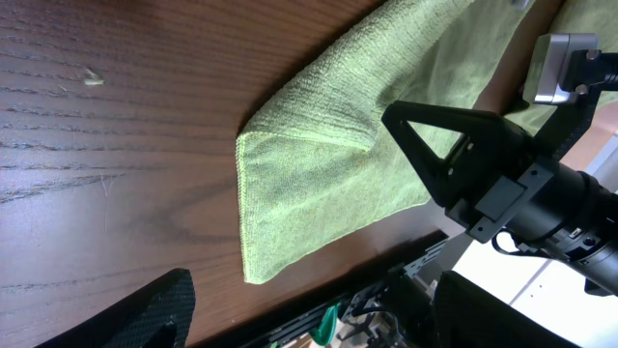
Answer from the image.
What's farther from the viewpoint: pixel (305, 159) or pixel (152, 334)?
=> pixel (305, 159)
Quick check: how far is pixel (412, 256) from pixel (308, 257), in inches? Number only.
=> 10.3
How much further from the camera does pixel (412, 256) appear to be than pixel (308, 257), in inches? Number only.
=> 7.4
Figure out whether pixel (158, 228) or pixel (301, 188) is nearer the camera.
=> pixel (158, 228)
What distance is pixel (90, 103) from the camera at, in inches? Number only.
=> 5.2
